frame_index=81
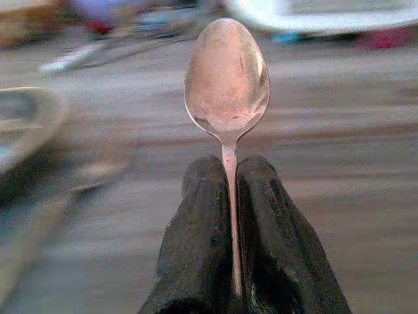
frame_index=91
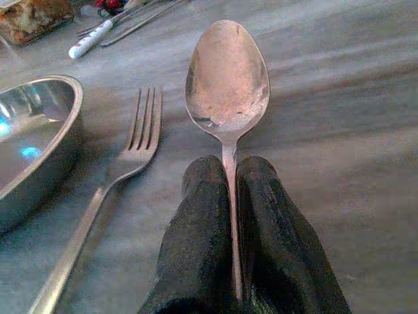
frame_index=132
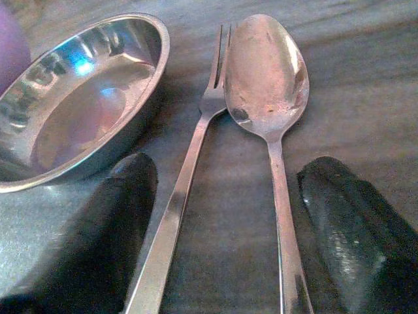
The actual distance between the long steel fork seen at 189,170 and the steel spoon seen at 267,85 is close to 0.054 meters.
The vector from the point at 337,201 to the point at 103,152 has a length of 0.102 meters.
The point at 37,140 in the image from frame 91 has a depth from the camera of 0.168 meters.
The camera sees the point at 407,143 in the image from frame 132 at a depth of 0.094 meters.
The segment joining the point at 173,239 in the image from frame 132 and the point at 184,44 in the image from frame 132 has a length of 0.131 meters.
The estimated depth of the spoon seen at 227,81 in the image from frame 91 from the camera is 0.131 meters.
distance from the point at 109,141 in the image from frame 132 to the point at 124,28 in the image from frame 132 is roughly 0.102 meters
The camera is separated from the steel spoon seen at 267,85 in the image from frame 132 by 0.125 meters.
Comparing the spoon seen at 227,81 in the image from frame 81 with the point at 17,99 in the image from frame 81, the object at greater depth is the point at 17,99 in the image from frame 81.
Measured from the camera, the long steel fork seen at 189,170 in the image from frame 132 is 0.118 meters away.
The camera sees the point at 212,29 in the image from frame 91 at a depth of 0.135 meters.
